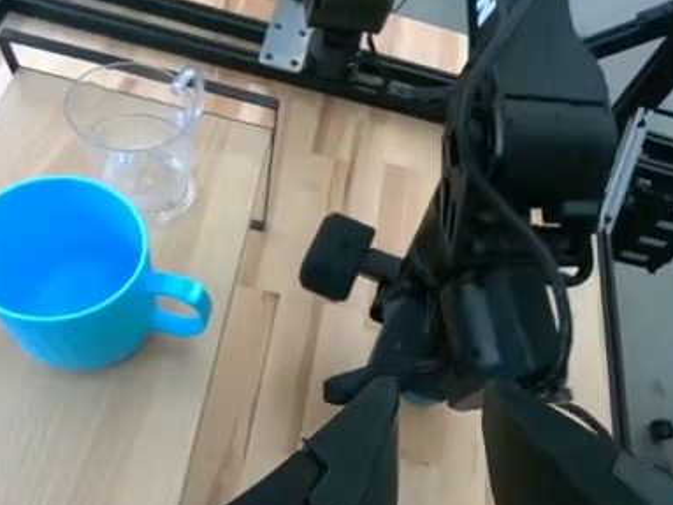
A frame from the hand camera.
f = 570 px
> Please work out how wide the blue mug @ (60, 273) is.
0.108 m
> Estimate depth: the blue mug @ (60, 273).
0.344 m
